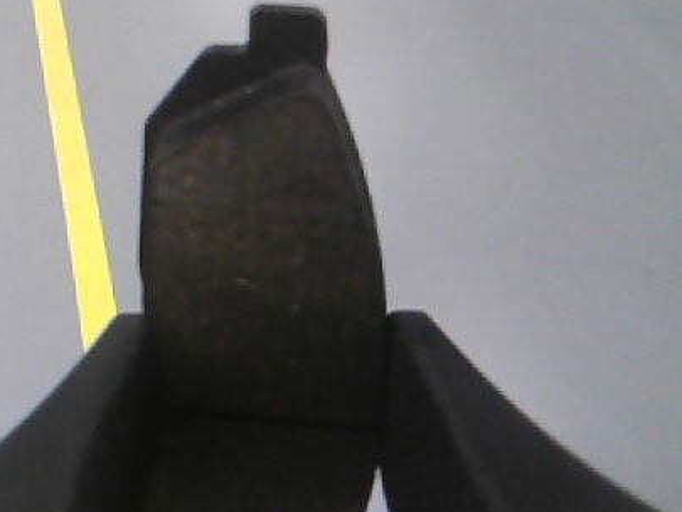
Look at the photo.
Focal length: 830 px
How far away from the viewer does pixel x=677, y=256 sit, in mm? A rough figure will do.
1680

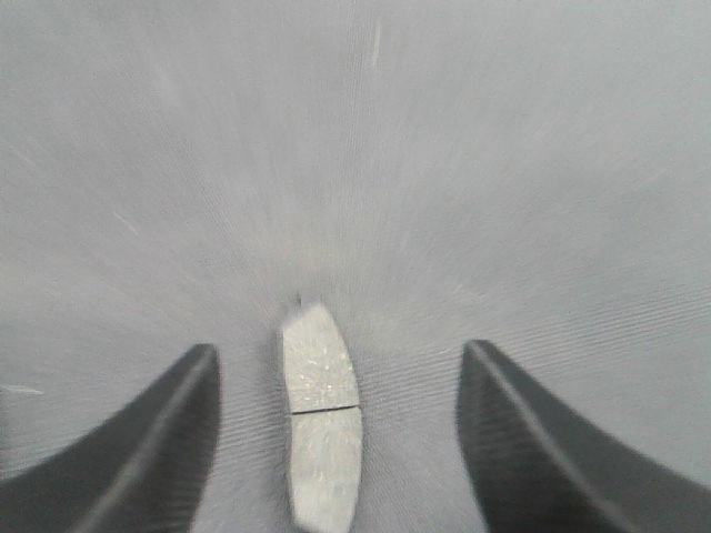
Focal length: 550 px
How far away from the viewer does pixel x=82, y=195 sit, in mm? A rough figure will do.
288

